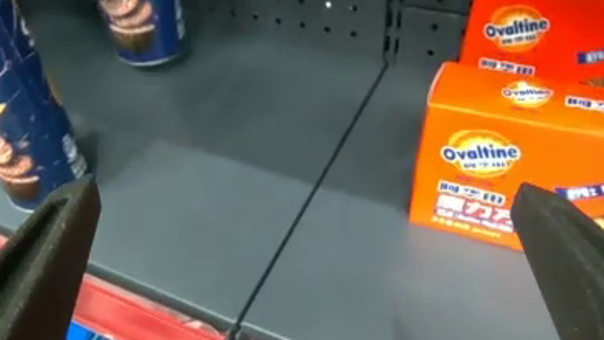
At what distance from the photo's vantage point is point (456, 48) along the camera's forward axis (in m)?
0.46

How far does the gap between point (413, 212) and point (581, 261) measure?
0.26 m

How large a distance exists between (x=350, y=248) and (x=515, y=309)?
10.2 centimetres

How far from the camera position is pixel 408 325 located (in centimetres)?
31.0

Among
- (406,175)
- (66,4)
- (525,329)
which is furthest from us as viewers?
(66,4)

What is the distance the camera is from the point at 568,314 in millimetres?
103

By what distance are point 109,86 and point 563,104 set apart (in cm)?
36.0

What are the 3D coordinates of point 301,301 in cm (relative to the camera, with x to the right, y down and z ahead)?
(0.0, 7.9, 32.3)

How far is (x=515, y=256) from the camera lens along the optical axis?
0.34 m

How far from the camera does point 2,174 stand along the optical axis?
357 mm

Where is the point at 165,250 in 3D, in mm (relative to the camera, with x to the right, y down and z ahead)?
(-89, 53, 354)

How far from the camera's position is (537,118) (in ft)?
0.91

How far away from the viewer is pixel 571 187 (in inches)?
11.72

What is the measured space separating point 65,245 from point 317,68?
0.40 meters

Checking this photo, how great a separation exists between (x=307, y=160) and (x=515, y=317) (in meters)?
0.18

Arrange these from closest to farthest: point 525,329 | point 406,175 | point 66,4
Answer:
point 525,329
point 406,175
point 66,4

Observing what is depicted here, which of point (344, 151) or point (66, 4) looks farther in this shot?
point (66, 4)

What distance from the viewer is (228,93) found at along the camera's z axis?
1.532 feet

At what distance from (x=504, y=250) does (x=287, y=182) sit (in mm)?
150

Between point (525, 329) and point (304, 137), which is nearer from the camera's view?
point (525, 329)

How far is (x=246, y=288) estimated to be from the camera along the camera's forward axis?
0.33m

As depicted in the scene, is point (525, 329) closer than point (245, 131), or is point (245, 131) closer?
point (525, 329)

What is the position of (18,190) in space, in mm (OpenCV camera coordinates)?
(-194, 14, 366)
